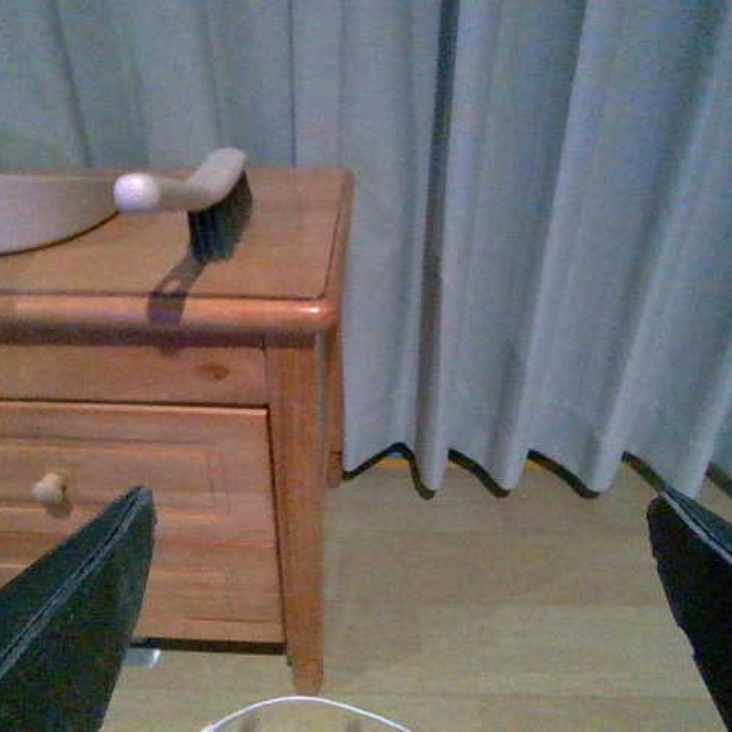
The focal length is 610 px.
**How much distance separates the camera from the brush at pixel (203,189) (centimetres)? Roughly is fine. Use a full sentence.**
From the look of it, the brush at pixel (203,189) is 44 centimeters from the camera.

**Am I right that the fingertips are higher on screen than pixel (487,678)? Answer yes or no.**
Yes.

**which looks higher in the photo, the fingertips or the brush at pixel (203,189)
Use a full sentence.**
The brush at pixel (203,189) is higher in the photo.

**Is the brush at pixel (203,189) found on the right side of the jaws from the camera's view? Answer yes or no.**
No

